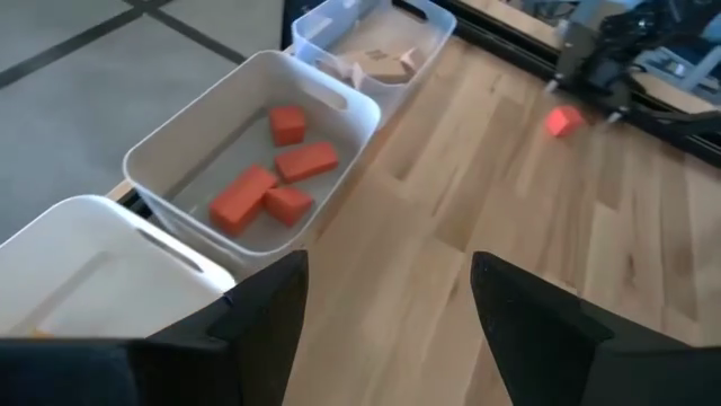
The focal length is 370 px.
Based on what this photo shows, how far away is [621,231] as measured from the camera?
0.438 metres

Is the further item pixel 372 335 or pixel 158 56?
pixel 158 56

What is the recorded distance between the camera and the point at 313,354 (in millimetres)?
292

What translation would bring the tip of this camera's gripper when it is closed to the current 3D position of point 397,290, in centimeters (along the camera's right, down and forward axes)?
(2.1, 5.8, 22.8)

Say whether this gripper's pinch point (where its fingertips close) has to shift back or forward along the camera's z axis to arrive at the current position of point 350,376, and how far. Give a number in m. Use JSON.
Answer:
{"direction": "forward", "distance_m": 0.180}

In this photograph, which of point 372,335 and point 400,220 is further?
point 400,220

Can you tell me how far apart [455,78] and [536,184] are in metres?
0.195

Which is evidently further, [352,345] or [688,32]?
[688,32]

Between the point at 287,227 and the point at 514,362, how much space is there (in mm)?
276

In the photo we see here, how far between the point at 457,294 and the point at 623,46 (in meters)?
0.438

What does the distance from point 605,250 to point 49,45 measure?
6.644 ft

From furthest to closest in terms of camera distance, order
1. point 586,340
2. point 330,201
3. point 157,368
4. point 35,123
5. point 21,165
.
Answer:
point 35,123, point 21,165, point 330,201, point 586,340, point 157,368

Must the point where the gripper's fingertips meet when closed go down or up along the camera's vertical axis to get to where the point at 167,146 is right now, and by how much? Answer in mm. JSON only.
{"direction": "up", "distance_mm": 69}

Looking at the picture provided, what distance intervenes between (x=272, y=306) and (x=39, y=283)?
10.75 inches

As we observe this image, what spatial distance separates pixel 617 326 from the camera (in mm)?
64

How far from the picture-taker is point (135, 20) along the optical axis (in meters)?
1.671

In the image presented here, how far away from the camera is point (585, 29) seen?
599mm

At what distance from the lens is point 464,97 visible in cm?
51.1

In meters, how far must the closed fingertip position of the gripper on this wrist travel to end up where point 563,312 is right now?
0.049

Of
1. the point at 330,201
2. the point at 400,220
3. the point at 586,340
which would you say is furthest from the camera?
the point at 400,220

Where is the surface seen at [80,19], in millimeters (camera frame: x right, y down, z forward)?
(-1250, -825, 1597)

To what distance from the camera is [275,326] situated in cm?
7.6

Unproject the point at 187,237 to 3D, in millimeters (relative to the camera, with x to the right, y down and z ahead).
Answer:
(-142, 25, 293)

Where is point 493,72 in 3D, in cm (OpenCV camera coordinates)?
(20.0, -20.5, 55.7)

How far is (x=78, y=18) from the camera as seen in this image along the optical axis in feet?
5.248

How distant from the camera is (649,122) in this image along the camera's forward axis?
550 mm

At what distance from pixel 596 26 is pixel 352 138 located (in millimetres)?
446
